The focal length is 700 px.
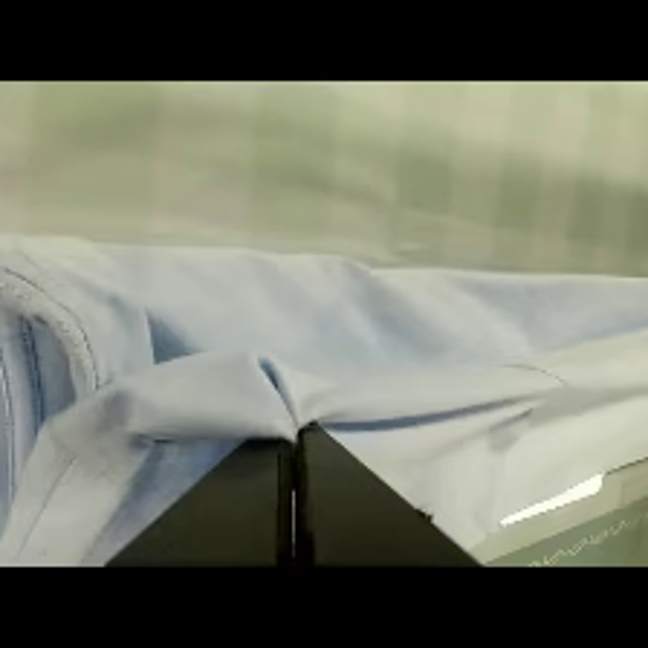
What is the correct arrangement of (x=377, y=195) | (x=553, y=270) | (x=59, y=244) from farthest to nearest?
(x=553, y=270)
(x=377, y=195)
(x=59, y=244)

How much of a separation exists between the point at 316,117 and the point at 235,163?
0.137ft

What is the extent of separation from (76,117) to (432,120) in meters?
0.16

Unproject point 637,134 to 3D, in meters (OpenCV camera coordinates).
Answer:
(0.207, -0.124, 0.428)

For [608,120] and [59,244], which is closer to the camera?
[59,244]

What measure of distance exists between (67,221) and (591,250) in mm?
321

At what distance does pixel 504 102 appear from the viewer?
336mm

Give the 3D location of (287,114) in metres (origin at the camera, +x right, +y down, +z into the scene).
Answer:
(-0.005, -0.081, 0.254)

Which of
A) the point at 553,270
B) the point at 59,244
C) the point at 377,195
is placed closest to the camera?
the point at 59,244

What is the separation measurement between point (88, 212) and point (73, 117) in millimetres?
28

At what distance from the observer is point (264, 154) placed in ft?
0.82

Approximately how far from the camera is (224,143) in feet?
0.78

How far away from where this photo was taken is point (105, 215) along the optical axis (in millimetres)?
215

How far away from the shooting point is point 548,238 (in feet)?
1.25

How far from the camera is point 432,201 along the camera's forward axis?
12.34 inches

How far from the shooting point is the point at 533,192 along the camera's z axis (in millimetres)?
365

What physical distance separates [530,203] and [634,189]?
11.8 cm

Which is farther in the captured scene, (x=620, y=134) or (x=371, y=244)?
(x=620, y=134)

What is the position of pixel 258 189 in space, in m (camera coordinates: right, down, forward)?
(-0.015, -0.053, 0.250)

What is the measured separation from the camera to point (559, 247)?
392 mm

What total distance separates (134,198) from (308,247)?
2.98 inches

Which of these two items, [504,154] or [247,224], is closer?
[247,224]

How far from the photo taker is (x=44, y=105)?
0.650 feet
